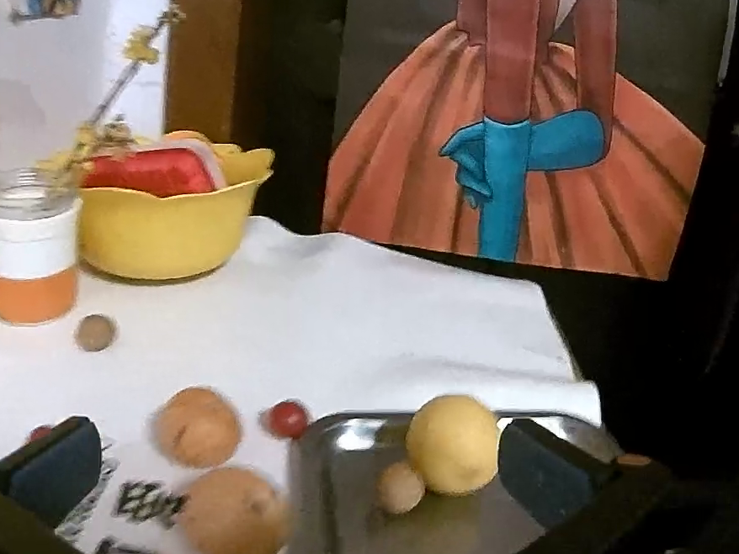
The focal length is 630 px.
With respect to the matte yellow lemon-like fruit at (454,434), what is the relative position of the tan dimpled fruit at (198,426) along the camera's left/right, up/down and forward/back axes?
Left: 13.6 cm; up: 0.3 cm; forward: 0.9 cm
Is the tan dimpled fruit at (198,426) narrower than a width of 7 cm? Yes or no?
Yes
